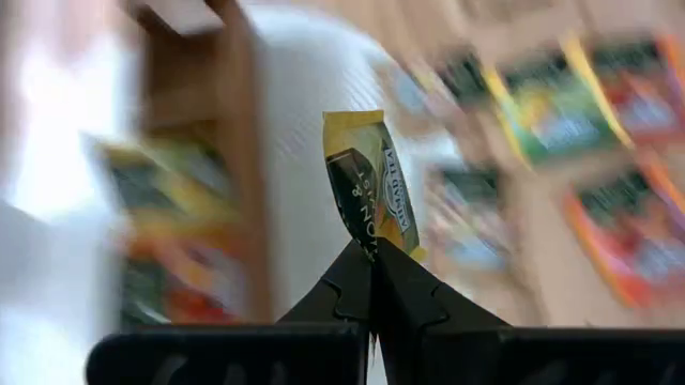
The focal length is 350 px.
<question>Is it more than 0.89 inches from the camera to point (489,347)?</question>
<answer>Yes.</answer>
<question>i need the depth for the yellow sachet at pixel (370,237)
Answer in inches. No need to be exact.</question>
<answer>4</answer>
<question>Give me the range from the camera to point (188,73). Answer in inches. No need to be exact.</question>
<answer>10</answer>
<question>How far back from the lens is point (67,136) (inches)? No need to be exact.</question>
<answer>11</answer>
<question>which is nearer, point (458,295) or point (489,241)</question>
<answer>point (458,295)</answer>
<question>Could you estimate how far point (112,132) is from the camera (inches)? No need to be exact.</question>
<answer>11</answer>
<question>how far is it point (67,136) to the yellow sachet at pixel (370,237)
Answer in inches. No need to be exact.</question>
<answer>12</answer>
